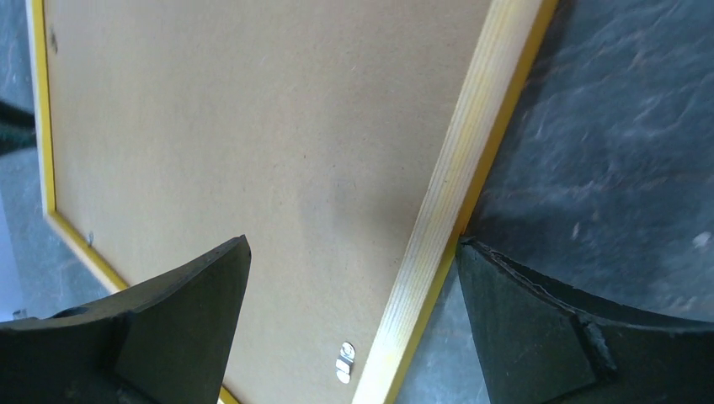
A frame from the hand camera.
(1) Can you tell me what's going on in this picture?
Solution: Two dark gripper fingers are positioned around the pale yellow raised edge of a flat tan panel, which sits on a dark, mottled grey-blue surface.
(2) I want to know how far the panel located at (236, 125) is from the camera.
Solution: 22.1 centimeters.
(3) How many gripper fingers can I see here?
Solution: There are two gripper fingers.
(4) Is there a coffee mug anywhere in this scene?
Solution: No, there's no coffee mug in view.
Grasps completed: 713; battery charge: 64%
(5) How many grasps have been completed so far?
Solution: 713 grasps
